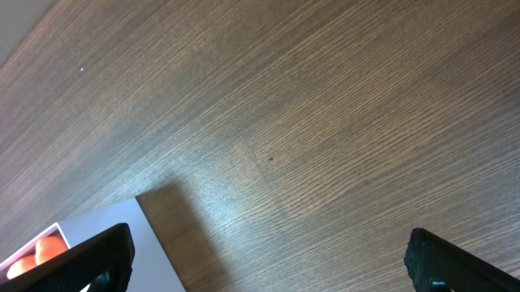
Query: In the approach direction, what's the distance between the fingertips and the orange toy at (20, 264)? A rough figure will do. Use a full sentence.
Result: Ignoring sideways offset, the orange toy at (20, 264) is ahead of the fingertips along the approach axis by 13 cm.
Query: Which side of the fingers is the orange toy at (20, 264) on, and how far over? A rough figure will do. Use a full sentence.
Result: Relative to the jaws, the side-to-side position of the orange toy at (20, 264) is 25 cm left.
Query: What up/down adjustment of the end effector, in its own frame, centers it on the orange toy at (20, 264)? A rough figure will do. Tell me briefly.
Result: Shift 16 cm down.
